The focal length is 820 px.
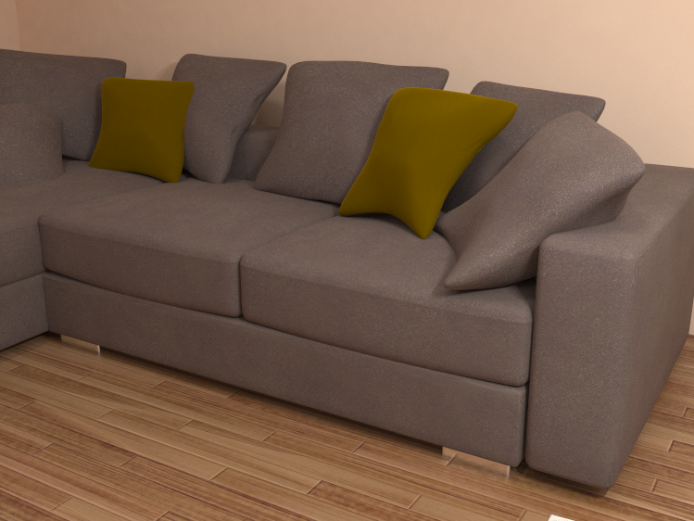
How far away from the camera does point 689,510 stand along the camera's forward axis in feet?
7.58

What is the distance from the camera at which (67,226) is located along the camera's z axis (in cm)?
317

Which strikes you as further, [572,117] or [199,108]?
[199,108]

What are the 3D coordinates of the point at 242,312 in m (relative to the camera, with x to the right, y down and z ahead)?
(-0.36, 0.18, 2.87)

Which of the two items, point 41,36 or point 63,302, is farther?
point 41,36

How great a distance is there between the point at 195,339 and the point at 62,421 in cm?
52

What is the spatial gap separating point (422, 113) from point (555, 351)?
1075 millimetres

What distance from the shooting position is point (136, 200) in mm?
3367

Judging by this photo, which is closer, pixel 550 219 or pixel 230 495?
pixel 550 219

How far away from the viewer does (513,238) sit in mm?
2269

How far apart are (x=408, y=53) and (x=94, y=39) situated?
2071 mm

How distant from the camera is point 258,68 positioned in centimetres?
384

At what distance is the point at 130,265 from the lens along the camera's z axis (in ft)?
9.95

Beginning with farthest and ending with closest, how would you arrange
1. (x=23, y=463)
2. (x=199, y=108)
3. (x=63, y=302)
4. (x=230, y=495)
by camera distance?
(x=199, y=108) > (x=63, y=302) > (x=23, y=463) > (x=230, y=495)

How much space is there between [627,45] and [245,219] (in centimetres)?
170

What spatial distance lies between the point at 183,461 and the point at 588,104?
177 cm

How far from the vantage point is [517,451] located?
94.8 inches

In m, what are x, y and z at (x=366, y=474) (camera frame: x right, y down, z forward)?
(0.06, 0.64, 2.49)

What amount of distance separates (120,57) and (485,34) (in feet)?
7.40

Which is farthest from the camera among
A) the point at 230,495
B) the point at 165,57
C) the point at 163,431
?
the point at 165,57

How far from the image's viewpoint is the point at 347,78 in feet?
11.2

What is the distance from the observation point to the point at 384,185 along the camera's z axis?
2.97m

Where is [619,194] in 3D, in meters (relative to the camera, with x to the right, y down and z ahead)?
(0.74, -0.18, 2.21)
